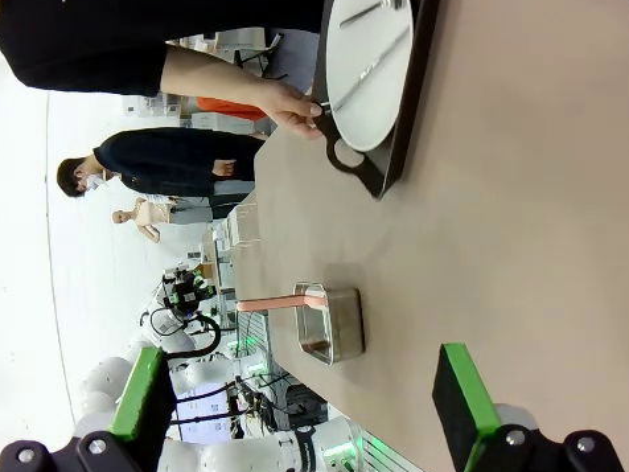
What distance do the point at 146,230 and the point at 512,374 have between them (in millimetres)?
4360

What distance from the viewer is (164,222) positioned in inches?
176.52

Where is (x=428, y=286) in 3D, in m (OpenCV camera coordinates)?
(0.130, 0.057, 0.533)

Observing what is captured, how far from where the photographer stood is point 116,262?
166.65 inches

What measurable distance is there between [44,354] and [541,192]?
4.527 metres

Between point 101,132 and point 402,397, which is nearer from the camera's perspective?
point 402,397

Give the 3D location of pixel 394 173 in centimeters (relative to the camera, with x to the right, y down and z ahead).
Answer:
(9.7, -7.5, 56.8)

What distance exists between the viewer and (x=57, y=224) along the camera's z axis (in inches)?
156.92

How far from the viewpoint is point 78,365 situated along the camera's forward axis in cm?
396.5

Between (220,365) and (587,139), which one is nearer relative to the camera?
(587,139)

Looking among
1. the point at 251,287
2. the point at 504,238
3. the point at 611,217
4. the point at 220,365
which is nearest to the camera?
the point at 611,217

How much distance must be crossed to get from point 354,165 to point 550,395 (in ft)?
1.429

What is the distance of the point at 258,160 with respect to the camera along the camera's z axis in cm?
129.6

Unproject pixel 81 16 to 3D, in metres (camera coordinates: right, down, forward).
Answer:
(-0.361, -0.339, 0.625)

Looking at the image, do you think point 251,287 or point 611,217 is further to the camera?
point 251,287

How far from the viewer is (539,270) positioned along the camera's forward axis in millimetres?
363

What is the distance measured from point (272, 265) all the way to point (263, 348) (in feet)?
3.883

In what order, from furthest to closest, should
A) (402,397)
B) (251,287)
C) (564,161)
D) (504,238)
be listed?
(251,287) → (402,397) → (504,238) → (564,161)

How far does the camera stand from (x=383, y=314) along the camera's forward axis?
64.8cm

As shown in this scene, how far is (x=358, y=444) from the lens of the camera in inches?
44.08

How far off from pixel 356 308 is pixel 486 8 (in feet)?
1.513

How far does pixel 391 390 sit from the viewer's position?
0.634 meters

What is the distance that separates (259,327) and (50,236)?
2.685 metres
